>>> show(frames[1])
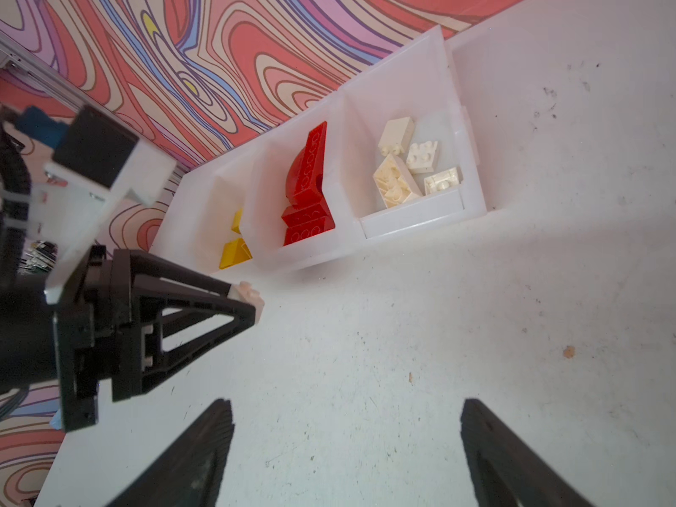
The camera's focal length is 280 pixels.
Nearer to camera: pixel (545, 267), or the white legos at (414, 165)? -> pixel (545, 267)
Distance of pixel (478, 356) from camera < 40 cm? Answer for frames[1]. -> yes
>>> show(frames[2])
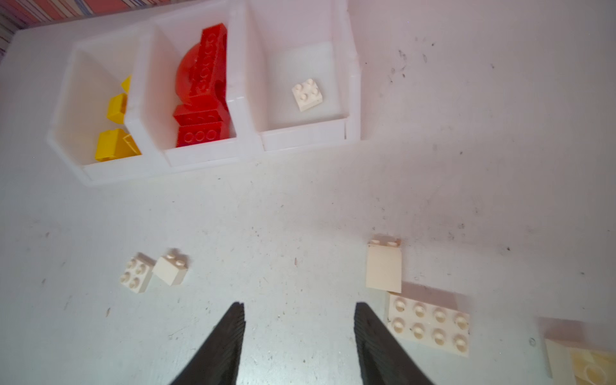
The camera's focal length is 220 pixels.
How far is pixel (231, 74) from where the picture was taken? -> approximately 22.1 cm
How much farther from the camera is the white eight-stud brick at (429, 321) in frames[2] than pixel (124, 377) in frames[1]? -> 2.6 cm
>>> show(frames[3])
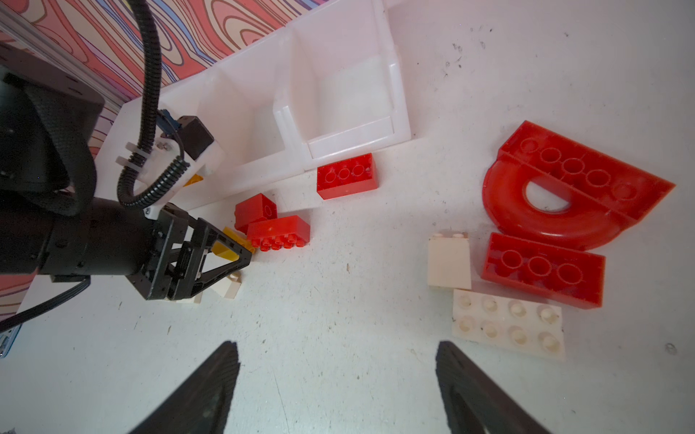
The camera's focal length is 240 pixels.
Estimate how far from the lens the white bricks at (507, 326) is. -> approximately 16.6 cm
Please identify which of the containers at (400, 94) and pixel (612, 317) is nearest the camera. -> pixel (612, 317)
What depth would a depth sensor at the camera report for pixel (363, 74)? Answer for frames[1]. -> approximately 31.3 cm
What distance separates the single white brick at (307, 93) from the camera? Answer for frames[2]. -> approximately 27.9 cm
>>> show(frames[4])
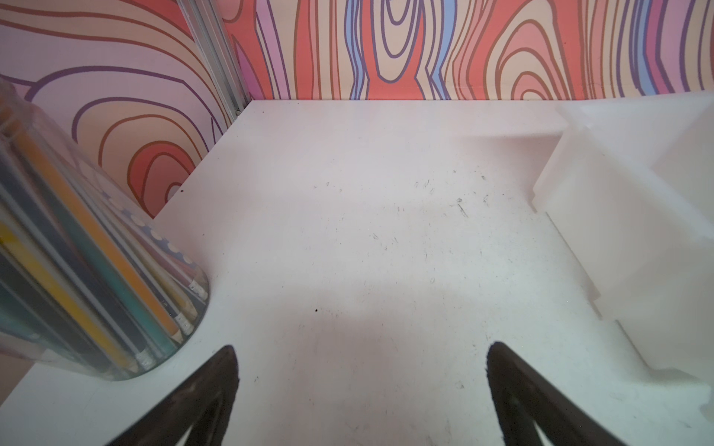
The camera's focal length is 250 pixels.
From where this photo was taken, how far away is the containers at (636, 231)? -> approximately 14.1 cm
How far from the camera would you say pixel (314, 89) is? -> approximately 42.9 cm
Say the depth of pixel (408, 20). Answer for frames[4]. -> approximately 34.7 cm
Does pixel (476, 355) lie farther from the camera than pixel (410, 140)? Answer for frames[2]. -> no
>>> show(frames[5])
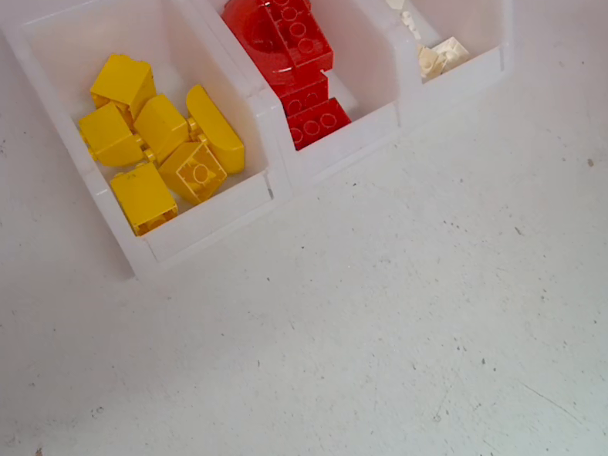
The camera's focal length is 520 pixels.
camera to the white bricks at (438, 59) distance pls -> approximately 47.0 cm
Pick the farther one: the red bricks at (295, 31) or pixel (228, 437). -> the red bricks at (295, 31)
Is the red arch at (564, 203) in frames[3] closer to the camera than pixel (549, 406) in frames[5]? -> yes
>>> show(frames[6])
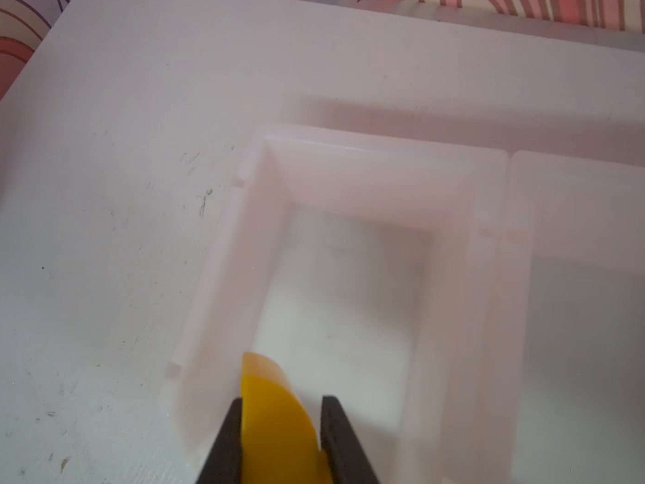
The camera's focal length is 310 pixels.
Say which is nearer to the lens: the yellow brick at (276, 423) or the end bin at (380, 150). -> the yellow brick
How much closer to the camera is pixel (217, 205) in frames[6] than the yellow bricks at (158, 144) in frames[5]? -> 15.6 cm
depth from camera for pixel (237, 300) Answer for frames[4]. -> approximately 19.5 cm
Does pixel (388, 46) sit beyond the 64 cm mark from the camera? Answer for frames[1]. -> no
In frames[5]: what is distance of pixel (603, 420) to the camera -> approximately 36.7 cm
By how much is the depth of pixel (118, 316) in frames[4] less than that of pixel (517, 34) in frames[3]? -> 12.9 cm
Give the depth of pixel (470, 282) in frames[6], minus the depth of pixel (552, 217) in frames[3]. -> -5.6 cm
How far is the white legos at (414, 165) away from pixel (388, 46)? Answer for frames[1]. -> approximately 25.6 cm
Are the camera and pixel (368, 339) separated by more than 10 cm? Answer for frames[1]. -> yes
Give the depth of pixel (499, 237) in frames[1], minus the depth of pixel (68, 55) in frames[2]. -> -19.3 cm
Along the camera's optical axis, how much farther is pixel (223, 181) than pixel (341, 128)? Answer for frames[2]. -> approximately 5.8 cm
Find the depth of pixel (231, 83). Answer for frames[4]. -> approximately 41.4 cm
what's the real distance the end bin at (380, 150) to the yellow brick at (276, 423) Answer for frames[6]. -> approximately 12.0 cm
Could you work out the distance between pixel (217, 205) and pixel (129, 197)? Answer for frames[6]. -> approximately 8.6 cm
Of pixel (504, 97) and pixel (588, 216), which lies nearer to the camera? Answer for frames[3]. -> pixel (588, 216)
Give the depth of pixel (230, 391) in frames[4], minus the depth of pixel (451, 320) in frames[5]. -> -29.7 cm
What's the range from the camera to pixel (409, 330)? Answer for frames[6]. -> approximately 19.7 cm
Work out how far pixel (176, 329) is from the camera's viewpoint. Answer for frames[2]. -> approximately 24.8 cm
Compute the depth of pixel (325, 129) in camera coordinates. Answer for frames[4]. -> approximately 34.5 cm
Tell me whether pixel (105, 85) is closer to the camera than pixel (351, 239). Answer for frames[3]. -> no
